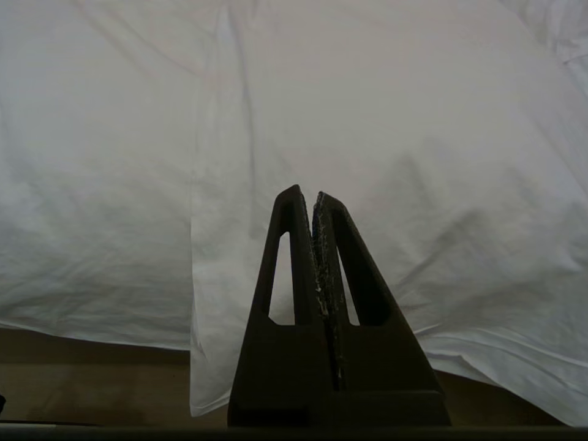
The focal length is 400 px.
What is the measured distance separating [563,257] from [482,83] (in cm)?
16.5

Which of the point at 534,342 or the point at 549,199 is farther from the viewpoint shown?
the point at 534,342

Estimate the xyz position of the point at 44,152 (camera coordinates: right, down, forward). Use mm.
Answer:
(-229, -62, 355)

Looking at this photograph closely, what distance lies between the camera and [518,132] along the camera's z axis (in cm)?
33.7

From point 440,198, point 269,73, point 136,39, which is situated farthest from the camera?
point 136,39

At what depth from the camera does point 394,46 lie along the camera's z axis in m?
0.39

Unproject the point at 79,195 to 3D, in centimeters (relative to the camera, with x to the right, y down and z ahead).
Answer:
(-19.3, -2.3, 35.0)

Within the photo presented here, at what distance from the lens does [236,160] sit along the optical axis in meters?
0.35

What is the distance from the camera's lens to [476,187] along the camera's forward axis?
32.3cm

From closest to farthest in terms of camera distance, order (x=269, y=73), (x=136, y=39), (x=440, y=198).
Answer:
(x=440, y=198), (x=269, y=73), (x=136, y=39)

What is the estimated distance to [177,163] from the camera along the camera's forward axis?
0.36 metres

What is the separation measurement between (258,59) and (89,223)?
0.23m

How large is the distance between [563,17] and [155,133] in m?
0.52

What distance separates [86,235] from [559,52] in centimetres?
57.0

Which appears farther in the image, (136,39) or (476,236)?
(136,39)

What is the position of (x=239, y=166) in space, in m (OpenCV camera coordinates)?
(-0.049, -0.048, 0.352)

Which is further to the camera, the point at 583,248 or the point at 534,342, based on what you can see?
the point at 534,342

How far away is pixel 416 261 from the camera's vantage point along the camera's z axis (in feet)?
1.11

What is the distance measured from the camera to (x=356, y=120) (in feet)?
1.11

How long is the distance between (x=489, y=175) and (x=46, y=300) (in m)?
0.42

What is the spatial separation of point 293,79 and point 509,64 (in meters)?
0.20

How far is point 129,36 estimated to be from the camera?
17.51 inches

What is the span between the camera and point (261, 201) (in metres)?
0.34
